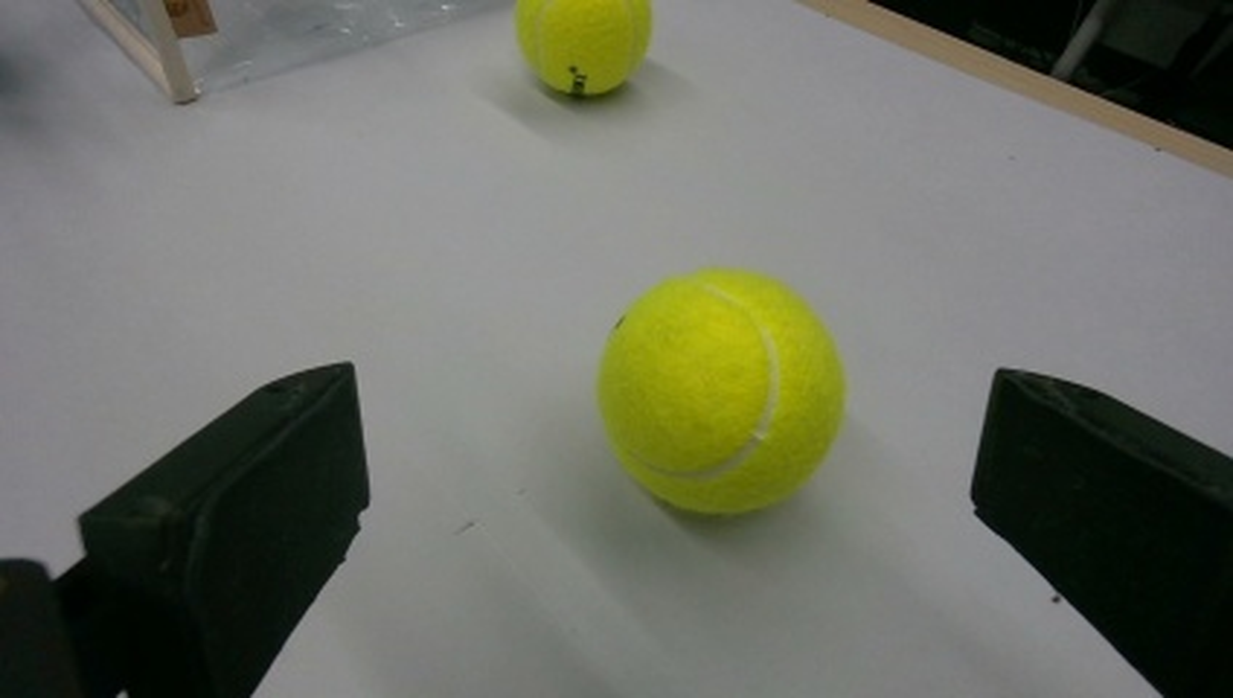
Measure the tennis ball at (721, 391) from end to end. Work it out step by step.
Actual span ≈ 6.1 cm
Opposite edges: (692, 273), (751, 510)
Span in pixels = sqrt((751 - 692)^2 + (510 - 273)^2) = 244 px
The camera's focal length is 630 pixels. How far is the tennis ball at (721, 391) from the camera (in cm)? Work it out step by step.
Distance = focal length * actual span / span in pixels = 630 * 6.1 / 244 = 15.8 cm
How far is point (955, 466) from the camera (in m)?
0.205
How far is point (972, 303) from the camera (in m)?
0.252
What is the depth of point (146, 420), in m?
0.195
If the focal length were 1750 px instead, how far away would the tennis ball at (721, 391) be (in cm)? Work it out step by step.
Distance = focal length * actual span / span in pixels = 1750 * 6.1 / 244 = 43.8 cm
